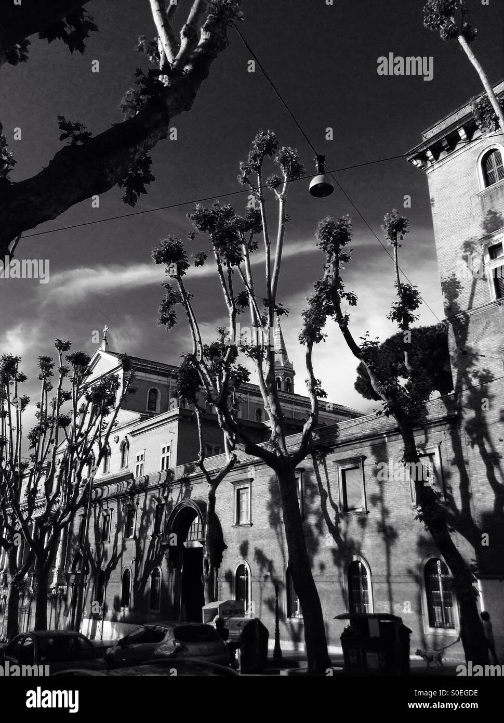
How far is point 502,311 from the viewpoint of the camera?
59.3ft

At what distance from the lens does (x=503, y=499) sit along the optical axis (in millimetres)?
16312

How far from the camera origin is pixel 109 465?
42125 mm

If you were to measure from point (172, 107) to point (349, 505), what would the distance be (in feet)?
58.0

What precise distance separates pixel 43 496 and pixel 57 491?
1933 centimetres

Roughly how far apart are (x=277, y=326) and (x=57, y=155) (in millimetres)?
62078

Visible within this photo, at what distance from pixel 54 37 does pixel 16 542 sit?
35727 mm

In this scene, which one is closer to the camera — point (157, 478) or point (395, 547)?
point (395, 547)

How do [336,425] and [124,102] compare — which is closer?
[124,102]

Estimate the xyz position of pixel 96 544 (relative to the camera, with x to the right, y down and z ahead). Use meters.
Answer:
(-10.27, 12.05, 35.78)

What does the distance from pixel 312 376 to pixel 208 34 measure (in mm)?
11398

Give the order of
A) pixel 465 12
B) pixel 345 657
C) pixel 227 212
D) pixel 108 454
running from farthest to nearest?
pixel 108 454 > pixel 227 212 > pixel 345 657 > pixel 465 12

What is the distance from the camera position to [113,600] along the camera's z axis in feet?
106

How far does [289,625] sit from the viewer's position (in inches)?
845

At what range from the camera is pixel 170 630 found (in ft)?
41.8

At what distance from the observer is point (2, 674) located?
36.9 feet

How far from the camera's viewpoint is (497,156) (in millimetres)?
19922

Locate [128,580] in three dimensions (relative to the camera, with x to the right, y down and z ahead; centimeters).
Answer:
(-730, 1287, 3194)

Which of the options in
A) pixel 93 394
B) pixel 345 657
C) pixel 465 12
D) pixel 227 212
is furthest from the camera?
pixel 93 394

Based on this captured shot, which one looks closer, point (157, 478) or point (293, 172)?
point (293, 172)

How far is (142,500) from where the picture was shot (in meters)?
32.6

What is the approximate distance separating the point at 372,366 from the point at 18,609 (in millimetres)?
31820

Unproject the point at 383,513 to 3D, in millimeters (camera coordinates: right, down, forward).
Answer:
(4739, 5472, 19594)
